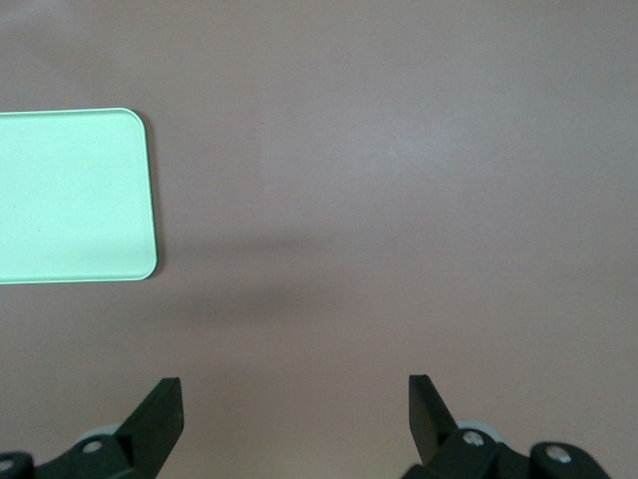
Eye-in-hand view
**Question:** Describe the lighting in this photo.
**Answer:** The lighting is soft and somewhat dim, with faint shadows and a dull sheen on the surface.

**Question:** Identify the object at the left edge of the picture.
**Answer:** It is a flat, mint-green tray with rounded corners, partly cut off by the edge of the picture.

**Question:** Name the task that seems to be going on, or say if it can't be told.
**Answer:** Unclear; the gripper is open and holding nothing

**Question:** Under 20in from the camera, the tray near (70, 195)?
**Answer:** no

